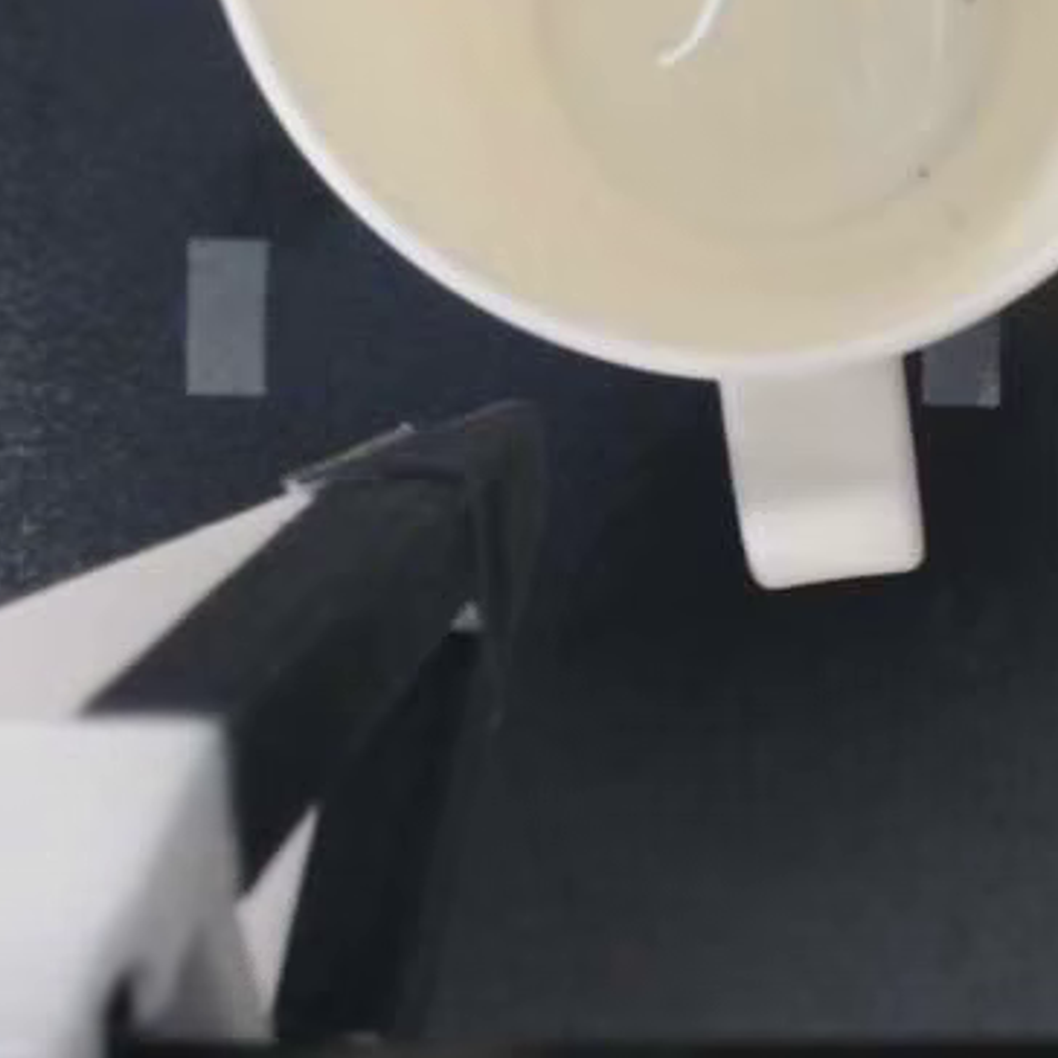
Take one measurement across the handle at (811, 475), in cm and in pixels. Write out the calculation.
Actual size ≈ 1.5 cm
Endpoints: (734, 486), (913, 462)
Size in the image = √((913 - 734)² + (486 - 462)²) = 181 px
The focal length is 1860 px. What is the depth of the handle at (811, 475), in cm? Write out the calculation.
Depth = focal length × actual size / size in the image = 1860 × 1.5 / 181 = 15.4 cm
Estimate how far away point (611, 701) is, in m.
0.231
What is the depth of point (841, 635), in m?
0.229
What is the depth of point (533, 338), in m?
0.227
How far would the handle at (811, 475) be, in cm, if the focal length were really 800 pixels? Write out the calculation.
Depth = focal length × actual size / size in the image = 800 × 1.5 / 181 = 6.6 cm
